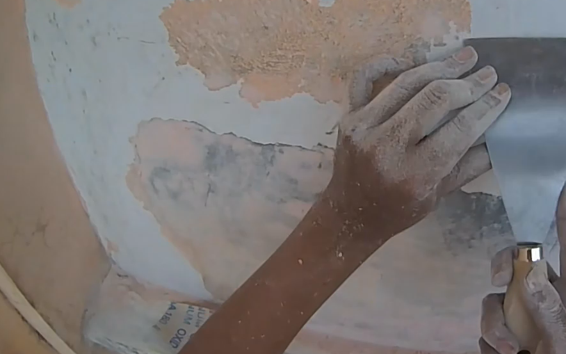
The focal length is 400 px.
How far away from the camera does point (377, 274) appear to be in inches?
13.79

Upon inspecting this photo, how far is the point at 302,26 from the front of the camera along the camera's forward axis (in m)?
0.230

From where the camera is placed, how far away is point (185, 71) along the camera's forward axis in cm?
27.9

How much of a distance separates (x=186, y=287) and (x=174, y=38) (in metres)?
0.324

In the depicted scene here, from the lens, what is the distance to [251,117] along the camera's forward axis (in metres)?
0.286

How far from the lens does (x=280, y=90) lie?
0.264 metres

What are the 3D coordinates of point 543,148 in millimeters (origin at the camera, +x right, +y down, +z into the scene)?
(141, -16, 180)

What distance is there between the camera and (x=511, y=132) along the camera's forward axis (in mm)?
189

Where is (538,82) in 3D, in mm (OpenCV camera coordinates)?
(138, -54, 180)

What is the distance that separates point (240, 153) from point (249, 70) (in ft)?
0.244

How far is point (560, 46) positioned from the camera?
6.74 inches

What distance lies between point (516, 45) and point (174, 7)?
8.72 inches

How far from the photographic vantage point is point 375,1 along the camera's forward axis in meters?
0.205

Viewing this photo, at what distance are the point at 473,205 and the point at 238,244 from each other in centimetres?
22.2

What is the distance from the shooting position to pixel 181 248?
0.427m

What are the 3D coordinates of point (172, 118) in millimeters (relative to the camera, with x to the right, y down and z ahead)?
(-92, -47, 313)

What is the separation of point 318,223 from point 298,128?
6.9cm
